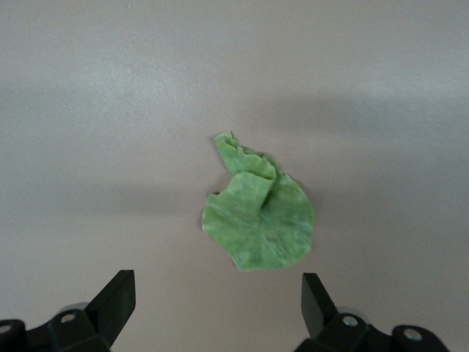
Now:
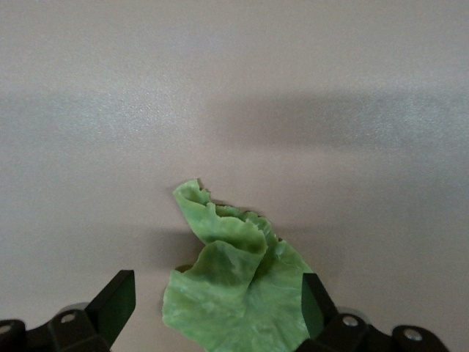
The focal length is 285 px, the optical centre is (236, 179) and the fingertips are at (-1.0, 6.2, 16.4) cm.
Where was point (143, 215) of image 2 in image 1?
[192, 155]
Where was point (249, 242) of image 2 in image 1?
[264, 173]
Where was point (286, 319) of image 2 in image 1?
[286, 231]
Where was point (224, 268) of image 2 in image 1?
[246, 191]
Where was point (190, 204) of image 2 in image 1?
[226, 146]
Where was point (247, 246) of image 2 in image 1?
[262, 176]
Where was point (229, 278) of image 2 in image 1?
[250, 198]
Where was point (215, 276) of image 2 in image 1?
[240, 196]
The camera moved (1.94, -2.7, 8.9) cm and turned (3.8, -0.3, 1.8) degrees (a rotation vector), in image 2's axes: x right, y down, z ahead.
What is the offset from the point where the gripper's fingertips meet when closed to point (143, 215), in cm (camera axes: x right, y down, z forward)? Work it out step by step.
Match in image 1: (192, 155)
Lens distortion: small
With the camera's turn undone = (192, 155) rotated by (-3.8, 0.3, -1.8) degrees = (193, 175)
Disparity in x = 193 − 143 = 50 px
Pixels from centre = 193 − 236 = -43 px
Depth = (focal length × move right − pixels from centre × move ahead) / disparity = (285 × 1.94 − (-43) × 8.9) / 50 = (552.9 − (-382.7)) / 50 = 935.6 / 50 = 18.7 cm
Right of the camera = (x − centre x) × depth / focal length = (143 − 236) × 18.7 / 285 = -6.1 cm
Down from the camera = (y − centre y) × depth / focal length = (215 − 179) × 18.7 / 285 = 2.4 cm
From the fingertips = (right, down, depth) − fingertips = (-6.1, 2.4, 18.7) − (-1.0, 6.2, 16.4) = (-5.1, -3.8, 2.3) cm
Would closing now pinch that exact spot? no
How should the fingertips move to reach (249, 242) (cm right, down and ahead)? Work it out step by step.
Match in image 1: (264, 173)
Lens distortion: small
With the camera's turn undone = (264, 173) rotated by (-3.8, 0.3, -1.8) degrees = (266, 191)
Disparity in y = 191 − 242 = -51 px
Pixels from centre = 191 − 179 = 12 px
Depth = (focal length × move down − pixels from centre × move ahead) / disparity = (285 × (-2.7) − 12 × 8.9) / (-51) = (-769.5 − 106.8) / (-51) = -876.3 / (-51) = 17.2 cm
Right of the camera = (x − centre x) × depth / focal length = (249 − 236) × 17.2 / 285 = 0.8 cm
Down from the camera = (y − centre y) × depth / focal length = (242 − 179) × 17.2 / 285 = 3.8 cm
From the fingertips = (right, down, depth) − fingertips = (0.8, 3.8, 17.2) − (-1.0, 6.2, 16.4) = (1.8, -2.4, 0.8) cm
Would closing now pinch that exact spot? no
